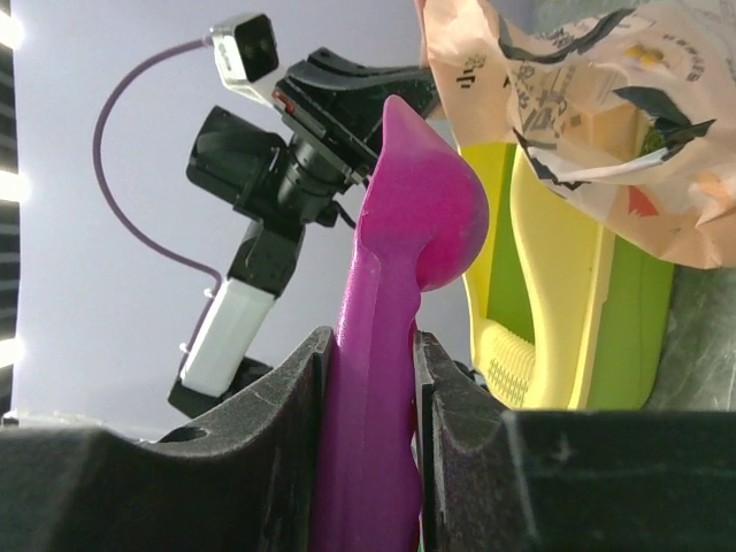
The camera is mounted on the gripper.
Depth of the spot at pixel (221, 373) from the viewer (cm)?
57.4 centimeters
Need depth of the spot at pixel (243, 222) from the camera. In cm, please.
92.9 centimeters
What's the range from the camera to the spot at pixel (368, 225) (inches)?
6.5 inches
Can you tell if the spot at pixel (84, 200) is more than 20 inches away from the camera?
Yes
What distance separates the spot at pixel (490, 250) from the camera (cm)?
62.8 centimeters
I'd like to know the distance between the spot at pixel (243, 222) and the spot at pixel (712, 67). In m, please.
0.826 meters
